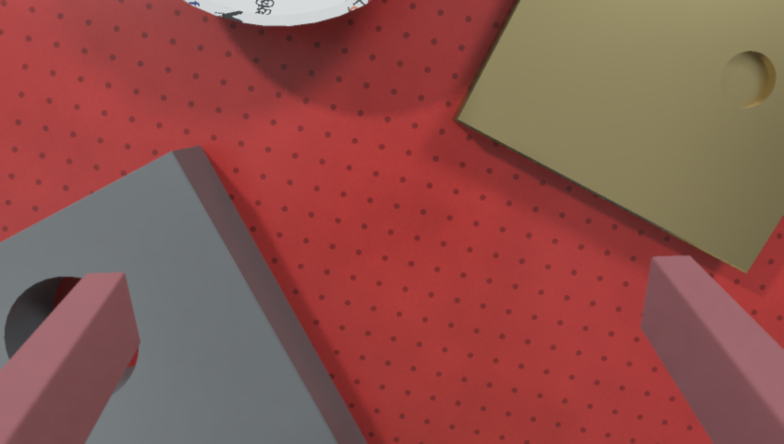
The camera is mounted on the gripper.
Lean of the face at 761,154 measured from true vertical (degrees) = 90
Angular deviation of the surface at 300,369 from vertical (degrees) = 1
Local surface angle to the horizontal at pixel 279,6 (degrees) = 55
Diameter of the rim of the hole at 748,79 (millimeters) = 17
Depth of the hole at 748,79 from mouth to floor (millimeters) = 4
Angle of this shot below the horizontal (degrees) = 80
